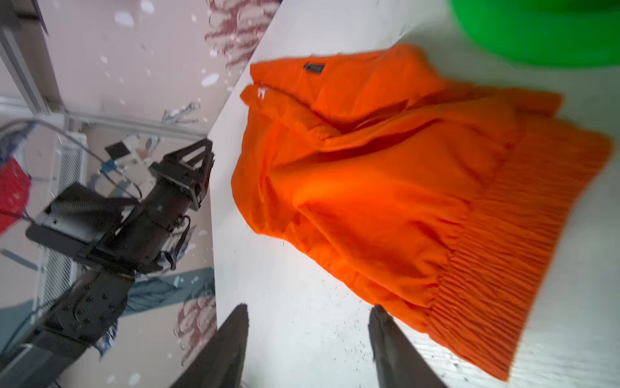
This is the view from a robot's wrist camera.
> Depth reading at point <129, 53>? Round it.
approx. 20 inches
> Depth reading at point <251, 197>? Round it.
approx. 18 inches
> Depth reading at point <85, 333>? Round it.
approx. 10 inches
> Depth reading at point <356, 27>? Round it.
approx. 11 inches
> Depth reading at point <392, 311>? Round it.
approx. 7 inches
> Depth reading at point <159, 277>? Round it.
approx. 26 inches
